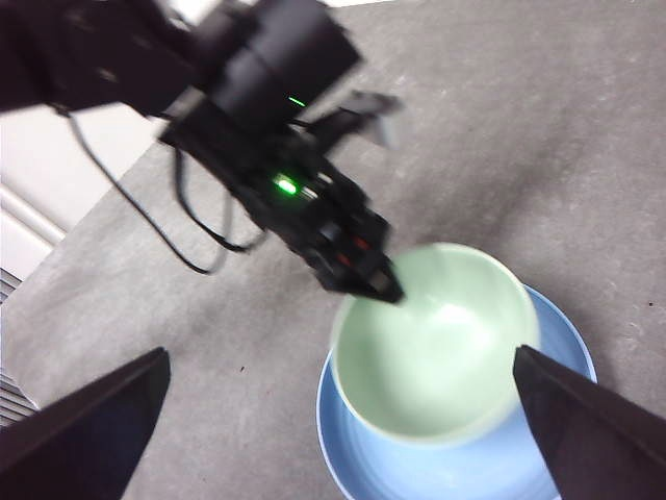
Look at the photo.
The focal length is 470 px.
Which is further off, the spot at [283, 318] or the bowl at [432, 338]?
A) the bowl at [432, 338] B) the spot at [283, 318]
B) the spot at [283, 318]
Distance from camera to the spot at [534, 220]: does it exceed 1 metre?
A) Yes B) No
B) No
